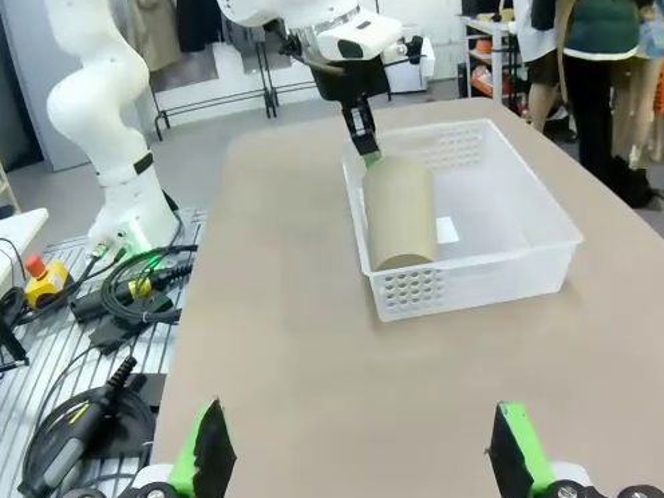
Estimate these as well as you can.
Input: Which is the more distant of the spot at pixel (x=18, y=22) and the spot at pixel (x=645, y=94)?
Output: The spot at pixel (x=18, y=22) is further away.
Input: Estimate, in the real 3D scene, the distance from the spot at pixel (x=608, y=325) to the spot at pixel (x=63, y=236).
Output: ~289 cm
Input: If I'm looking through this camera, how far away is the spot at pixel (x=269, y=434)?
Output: Around 39 cm.
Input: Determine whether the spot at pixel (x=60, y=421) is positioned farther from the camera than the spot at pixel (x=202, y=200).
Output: Nope
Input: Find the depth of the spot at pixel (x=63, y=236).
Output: The depth is 261 cm.
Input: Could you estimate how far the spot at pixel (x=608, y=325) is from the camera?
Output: The depth is 42 cm.
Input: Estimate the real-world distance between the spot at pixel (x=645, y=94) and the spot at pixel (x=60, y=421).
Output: About 239 cm.
